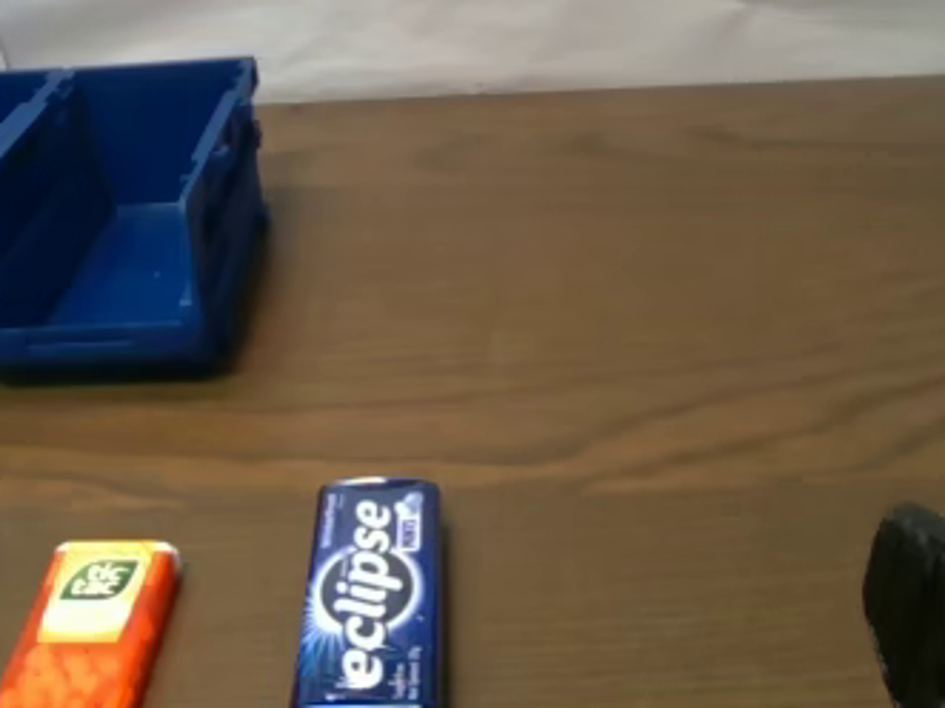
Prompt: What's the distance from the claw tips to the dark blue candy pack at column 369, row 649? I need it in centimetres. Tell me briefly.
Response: It's 16.6 cm.

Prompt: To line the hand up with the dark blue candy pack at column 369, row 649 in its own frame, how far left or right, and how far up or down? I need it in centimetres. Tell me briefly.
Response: Move 1.8 cm left and 14.1 cm down.

